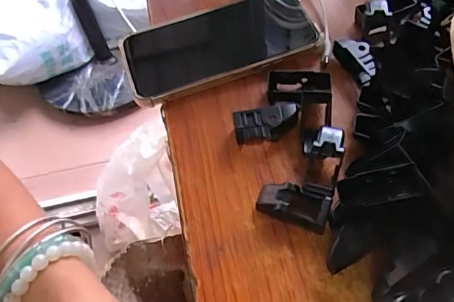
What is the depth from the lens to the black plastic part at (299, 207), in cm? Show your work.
Edge pixels: (261, 190), (330, 213)
Real span across the view ≈ 5.0 cm
Apparent span = sqrt((330 - 261)^2 + (213 - 190)^2) = 73 px
Focal length ≈ 440 px
Distance from the camera = focal length * real span / apparent span = 440 * 5.0 / 73 = 30.1 cm
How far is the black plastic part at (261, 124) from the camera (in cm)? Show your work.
Edge pixels: (233, 128), (298, 119)
Real span across the view ≈ 5.0 cm
Apparent span = sqrt((298 - 233)^2 + (128 - 119)^2) = 66 px
Distance from the camera = focal length * real span / apparent span = 440 * 5.0 / 66 = 33.3 cm
